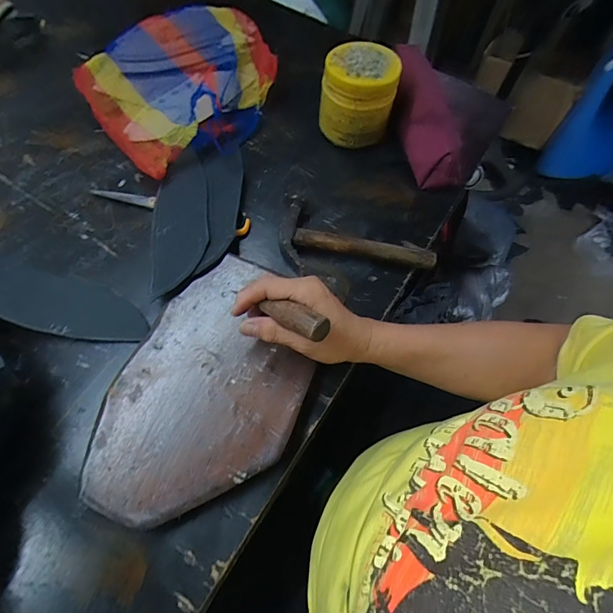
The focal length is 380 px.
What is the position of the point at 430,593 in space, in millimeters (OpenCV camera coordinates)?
(65, 149, 198)

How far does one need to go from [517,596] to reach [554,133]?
4.903ft

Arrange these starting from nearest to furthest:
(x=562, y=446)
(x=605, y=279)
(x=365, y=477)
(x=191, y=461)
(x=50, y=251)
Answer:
(x=562, y=446)
(x=191, y=461)
(x=365, y=477)
(x=50, y=251)
(x=605, y=279)

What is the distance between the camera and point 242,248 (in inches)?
18.30

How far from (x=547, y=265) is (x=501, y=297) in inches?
10.09

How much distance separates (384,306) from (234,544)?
27.7cm

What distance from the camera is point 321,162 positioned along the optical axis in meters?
0.531

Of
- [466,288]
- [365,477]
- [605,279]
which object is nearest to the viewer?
[365,477]

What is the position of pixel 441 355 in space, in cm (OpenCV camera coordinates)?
(12.9, 4.6, 36.3)

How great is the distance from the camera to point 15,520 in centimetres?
32.8

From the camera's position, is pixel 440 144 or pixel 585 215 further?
pixel 585 215

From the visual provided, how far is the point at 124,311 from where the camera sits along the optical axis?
422 mm

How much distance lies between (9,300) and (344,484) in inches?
15.72

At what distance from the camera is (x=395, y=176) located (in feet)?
1.661

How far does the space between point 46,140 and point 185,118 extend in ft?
0.697

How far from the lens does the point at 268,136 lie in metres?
0.551

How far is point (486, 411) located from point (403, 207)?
306mm

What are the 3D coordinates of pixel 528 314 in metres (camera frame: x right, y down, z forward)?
(0.701, 0.025, 1.200)

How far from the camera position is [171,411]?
35.8 centimetres

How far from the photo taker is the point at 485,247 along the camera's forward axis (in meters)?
1.089

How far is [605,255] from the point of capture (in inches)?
49.55

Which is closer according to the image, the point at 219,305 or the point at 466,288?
the point at 219,305

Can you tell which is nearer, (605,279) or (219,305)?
(219,305)
